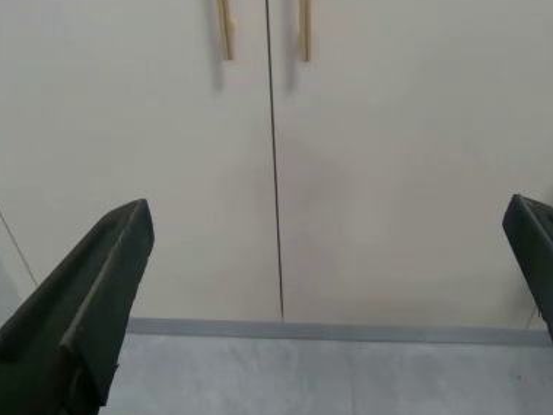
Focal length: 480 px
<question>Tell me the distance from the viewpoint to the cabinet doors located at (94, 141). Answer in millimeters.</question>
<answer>Its depth is about 619 mm.</answer>
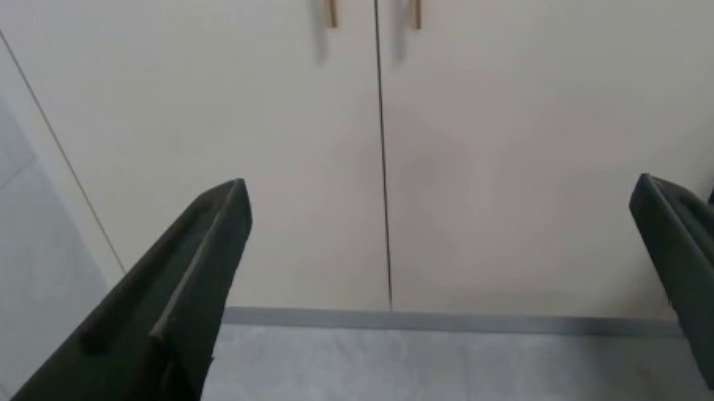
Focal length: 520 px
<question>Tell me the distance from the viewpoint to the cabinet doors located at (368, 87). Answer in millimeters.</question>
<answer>Its depth is about 581 mm.</answer>
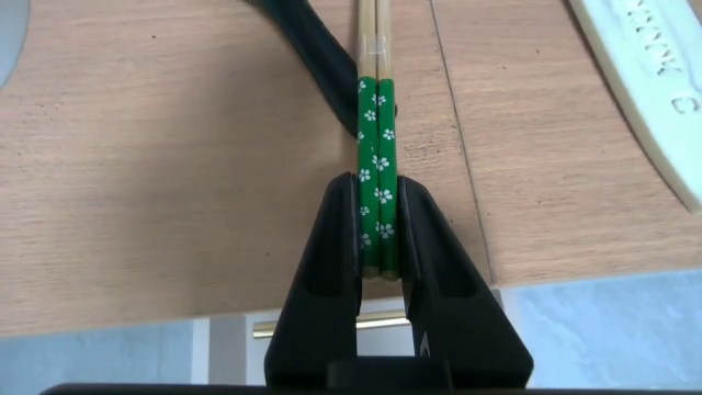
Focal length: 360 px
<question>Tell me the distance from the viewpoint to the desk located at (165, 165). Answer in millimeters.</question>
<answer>Its depth is about 168 mm.</answer>
